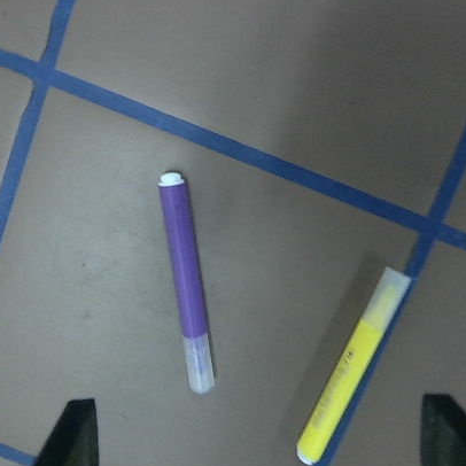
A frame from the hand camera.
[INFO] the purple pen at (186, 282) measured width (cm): 1.7
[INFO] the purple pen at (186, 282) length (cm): 13.9
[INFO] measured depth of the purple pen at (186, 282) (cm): 31.4
